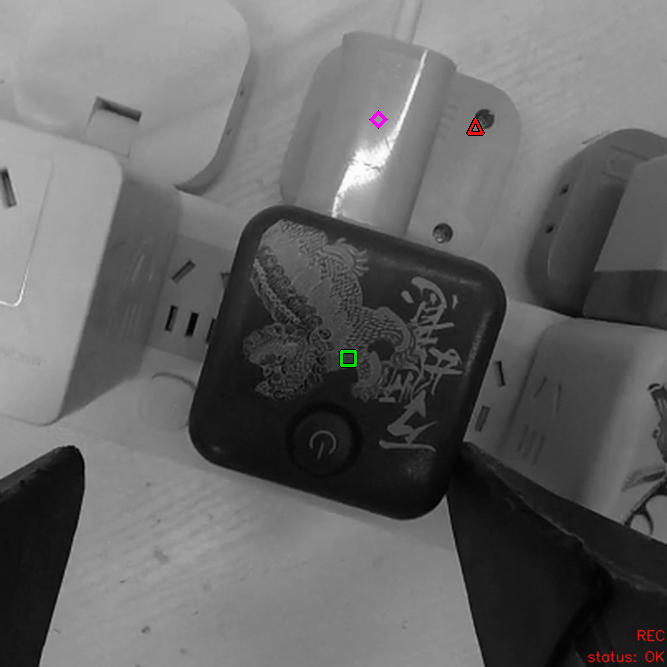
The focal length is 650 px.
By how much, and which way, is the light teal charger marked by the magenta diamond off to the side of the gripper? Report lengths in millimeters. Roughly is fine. right: 26mm
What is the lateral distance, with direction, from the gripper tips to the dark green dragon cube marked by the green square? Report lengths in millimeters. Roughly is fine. right: 18mm
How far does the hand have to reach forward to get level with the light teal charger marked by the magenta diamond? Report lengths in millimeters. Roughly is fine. approximately 52mm
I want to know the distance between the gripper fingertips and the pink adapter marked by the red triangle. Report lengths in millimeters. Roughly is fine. approximately 117mm
